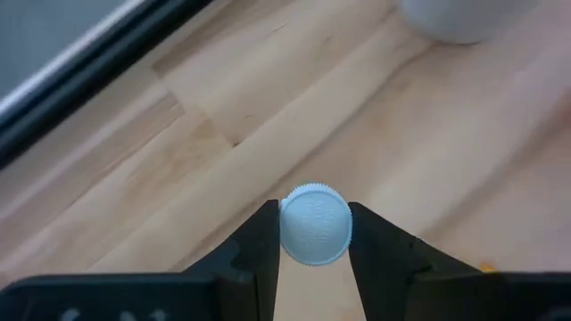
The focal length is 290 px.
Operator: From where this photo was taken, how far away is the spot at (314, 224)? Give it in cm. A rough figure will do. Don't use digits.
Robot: ten centimetres
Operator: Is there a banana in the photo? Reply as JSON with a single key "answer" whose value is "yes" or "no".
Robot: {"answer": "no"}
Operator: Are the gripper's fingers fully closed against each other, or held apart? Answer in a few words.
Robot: Held apart
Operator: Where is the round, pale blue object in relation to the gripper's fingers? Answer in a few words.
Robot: Between the gripper's fingers
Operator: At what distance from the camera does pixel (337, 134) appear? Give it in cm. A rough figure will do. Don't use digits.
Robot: twenty-one centimetres
